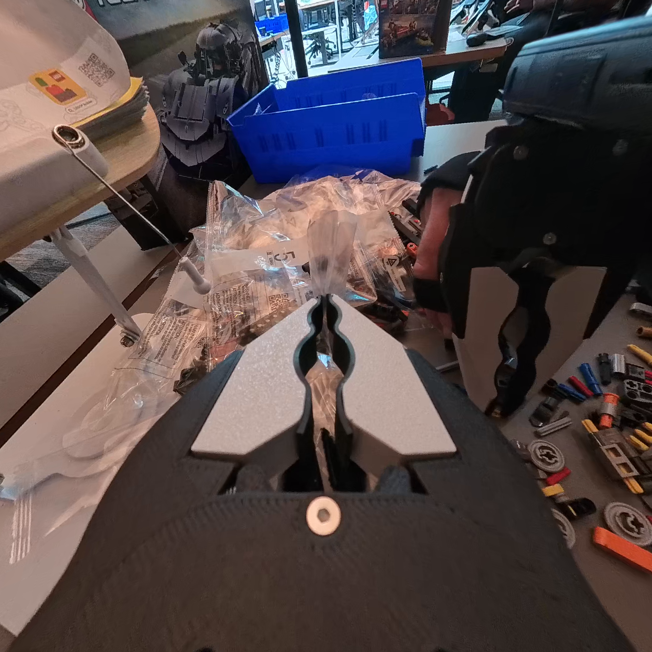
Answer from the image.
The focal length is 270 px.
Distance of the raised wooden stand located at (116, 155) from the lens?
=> approx. 6 inches
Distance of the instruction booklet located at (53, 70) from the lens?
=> approx. 5 inches
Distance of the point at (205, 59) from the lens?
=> approx. 15 inches
